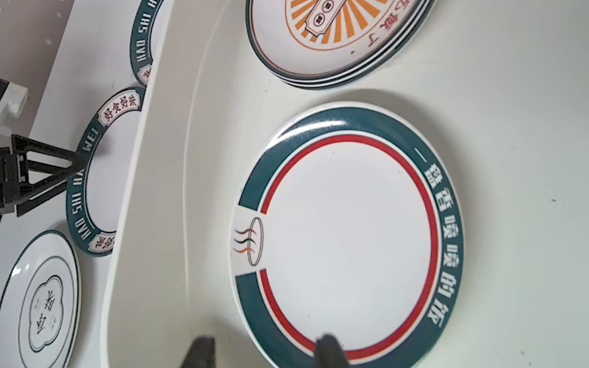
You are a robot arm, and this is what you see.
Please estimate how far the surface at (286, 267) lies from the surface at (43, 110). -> Around 52.5 centimeters.
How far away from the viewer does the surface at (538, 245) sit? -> Around 26.6 centimeters.
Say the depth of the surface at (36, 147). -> Around 45.9 centimeters.
